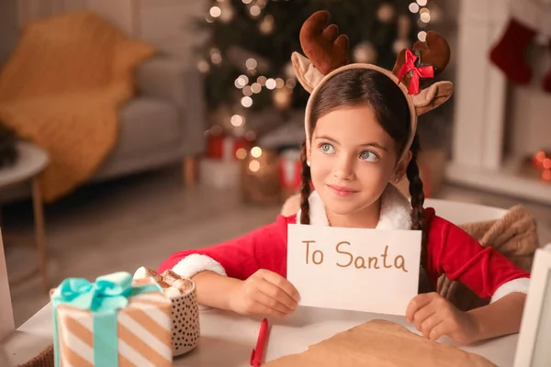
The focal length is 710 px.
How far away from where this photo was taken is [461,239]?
3.39 feet

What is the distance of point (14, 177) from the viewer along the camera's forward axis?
233 cm

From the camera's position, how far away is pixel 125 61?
3.53 metres

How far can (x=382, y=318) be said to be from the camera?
100 centimetres

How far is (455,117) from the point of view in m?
3.62

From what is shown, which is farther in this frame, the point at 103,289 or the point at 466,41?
the point at 466,41

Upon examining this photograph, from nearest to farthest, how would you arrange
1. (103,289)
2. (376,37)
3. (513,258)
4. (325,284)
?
(103,289) → (325,284) → (513,258) → (376,37)

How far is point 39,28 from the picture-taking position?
140 inches

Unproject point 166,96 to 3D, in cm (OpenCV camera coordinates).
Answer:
(-54, -43, 352)

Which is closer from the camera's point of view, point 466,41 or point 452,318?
point 452,318

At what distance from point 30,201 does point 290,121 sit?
1.37 m

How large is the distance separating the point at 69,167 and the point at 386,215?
7.30 feet

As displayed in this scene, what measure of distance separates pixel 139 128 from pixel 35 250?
778mm

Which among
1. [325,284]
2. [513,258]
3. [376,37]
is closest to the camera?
[325,284]

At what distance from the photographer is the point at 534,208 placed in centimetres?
320

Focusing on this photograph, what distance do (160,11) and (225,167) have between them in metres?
1.07

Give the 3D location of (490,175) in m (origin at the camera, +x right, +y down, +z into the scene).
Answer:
(1.06, -0.04, 3.47)

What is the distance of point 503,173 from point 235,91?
54.4 inches

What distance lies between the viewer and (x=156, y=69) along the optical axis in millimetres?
3514

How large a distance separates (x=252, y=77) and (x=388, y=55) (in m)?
0.67

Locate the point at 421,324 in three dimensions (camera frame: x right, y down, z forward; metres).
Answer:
(0.19, 0.18, 0.91)

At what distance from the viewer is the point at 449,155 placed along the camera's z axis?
388 centimetres
